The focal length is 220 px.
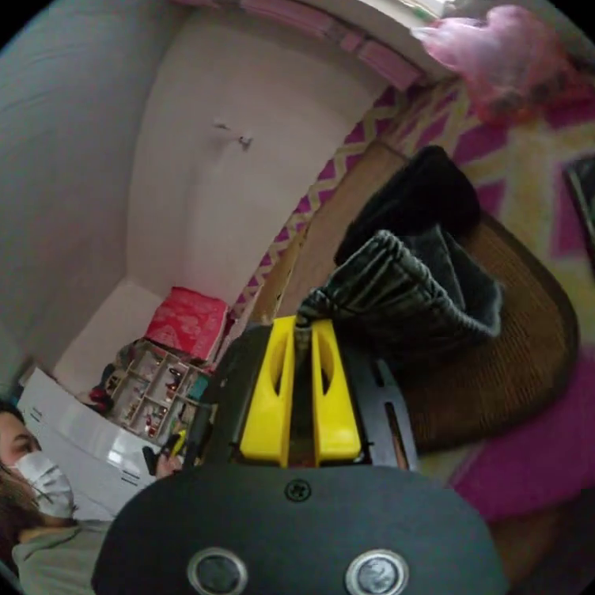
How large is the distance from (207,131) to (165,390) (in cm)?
329.6

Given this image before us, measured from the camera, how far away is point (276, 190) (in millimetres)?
2116

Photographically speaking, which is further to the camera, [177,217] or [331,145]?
[177,217]

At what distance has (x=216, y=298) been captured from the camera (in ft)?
11.04

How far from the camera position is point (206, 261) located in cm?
289.3

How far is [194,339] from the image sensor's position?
301.1 cm

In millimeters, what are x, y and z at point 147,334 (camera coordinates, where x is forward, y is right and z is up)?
(2856, -2222, -501)

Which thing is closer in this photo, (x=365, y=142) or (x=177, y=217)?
(x=365, y=142)

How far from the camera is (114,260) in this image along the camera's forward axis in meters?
2.85

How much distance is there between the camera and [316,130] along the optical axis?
1674 millimetres

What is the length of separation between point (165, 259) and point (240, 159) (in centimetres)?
190.8

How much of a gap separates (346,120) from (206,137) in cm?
134.3

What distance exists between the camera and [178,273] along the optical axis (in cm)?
313.7

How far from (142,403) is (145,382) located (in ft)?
1.06

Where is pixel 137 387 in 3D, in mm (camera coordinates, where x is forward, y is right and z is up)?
(2551, -2303, -1224)

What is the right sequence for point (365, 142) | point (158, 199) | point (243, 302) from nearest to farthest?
point (365, 142)
point (158, 199)
point (243, 302)

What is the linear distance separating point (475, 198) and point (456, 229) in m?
0.07

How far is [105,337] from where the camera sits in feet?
8.81

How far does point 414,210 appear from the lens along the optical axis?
0.36m

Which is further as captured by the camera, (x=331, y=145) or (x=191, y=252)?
(x=191, y=252)

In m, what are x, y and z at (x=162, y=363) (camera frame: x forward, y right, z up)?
(2.896, -2.022, -0.945)

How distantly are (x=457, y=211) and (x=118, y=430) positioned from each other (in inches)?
121.97

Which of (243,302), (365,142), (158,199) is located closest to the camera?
(365,142)
